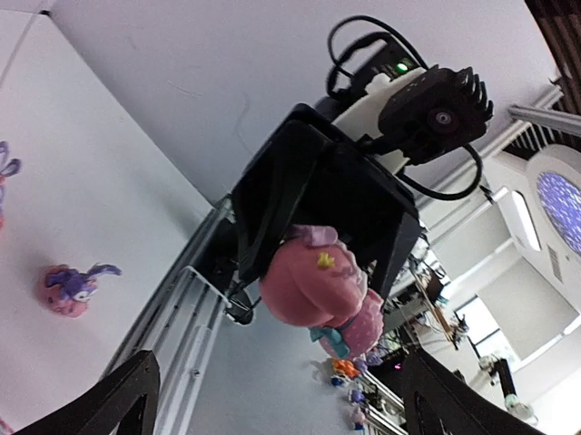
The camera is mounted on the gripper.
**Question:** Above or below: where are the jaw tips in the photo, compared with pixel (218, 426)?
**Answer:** In the photo, the jaw tips are above pixel (218, 426).

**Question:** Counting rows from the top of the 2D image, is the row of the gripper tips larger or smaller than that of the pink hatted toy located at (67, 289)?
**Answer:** The row number is larger for the gripper tips.

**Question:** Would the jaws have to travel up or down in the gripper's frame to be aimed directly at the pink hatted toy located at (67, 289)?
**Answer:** To aim directly at the pink hatted toy located at (67, 289), the end effector must shift, in its own frame, down.

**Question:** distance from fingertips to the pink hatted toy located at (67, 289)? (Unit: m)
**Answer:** Around 0.267 m to the pink hatted toy located at (67, 289).

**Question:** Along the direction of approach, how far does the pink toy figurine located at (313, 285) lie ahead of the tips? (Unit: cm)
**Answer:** Still 2.0 cm.

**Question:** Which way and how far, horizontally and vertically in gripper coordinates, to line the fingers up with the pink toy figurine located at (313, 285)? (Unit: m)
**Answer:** Aligning the claw with the pink toy figurine located at (313, 285) in the gripper frame takes 0.011 m right and 0.022 m up.

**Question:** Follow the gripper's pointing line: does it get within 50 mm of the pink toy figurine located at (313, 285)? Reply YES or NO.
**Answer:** YES

